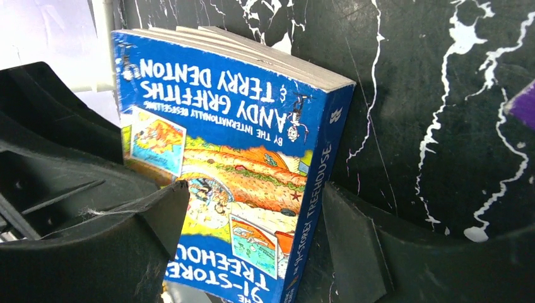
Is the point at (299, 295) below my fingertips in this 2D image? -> Yes.
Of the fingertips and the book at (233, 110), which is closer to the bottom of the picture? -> The fingertips.
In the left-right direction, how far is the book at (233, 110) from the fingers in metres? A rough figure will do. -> 0.01 meters left.
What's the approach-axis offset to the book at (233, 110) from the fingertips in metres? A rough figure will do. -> ~0.02 meters.
